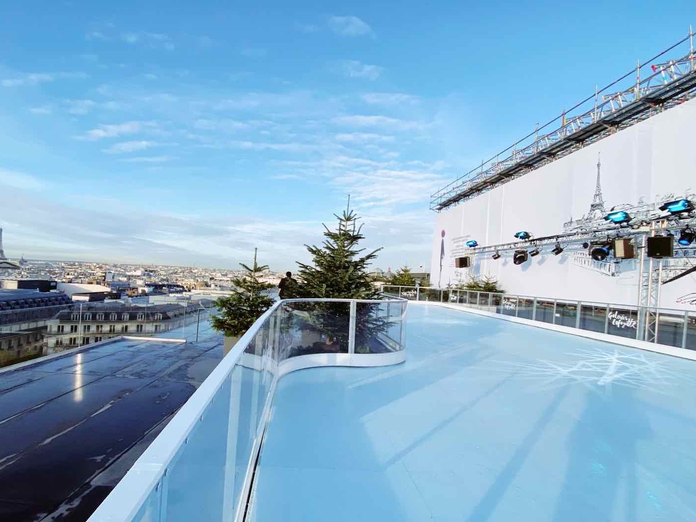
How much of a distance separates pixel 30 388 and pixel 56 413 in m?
1.89

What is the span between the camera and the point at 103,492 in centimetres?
436

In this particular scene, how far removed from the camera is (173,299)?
15.8 metres

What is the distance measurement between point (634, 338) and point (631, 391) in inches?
193

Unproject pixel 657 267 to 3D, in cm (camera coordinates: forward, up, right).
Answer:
(1195, -21, 962)

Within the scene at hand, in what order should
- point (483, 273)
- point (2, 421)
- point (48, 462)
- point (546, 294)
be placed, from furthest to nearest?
point (483, 273)
point (546, 294)
point (2, 421)
point (48, 462)

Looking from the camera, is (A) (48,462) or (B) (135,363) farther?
(B) (135,363)

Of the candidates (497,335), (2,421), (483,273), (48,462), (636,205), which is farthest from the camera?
(483,273)

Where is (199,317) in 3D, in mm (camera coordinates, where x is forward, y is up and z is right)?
(14534, -2129, -5584)

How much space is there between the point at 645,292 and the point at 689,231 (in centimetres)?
243

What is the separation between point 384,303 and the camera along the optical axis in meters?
6.05

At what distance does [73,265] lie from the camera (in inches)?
2207

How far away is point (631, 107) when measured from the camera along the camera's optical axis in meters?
14.1

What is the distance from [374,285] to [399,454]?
5601 mm

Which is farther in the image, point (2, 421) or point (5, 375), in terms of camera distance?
point (5, 375)

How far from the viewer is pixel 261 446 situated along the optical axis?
10.3 ft

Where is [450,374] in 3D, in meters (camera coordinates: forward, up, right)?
(5.58, -1.64, 1.49)

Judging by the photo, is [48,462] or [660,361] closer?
[48,462]

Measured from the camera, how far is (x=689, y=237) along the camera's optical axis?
10.7m

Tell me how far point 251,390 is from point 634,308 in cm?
998

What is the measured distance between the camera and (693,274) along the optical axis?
1101cm

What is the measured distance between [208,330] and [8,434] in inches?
341

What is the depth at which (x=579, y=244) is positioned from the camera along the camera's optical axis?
50.7ft
